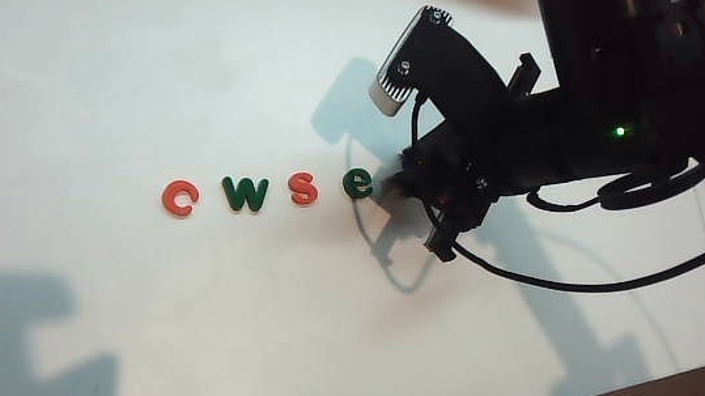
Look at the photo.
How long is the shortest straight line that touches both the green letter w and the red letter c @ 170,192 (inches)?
0.7
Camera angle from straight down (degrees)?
27
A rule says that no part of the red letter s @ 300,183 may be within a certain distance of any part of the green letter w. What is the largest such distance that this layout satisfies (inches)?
0.6
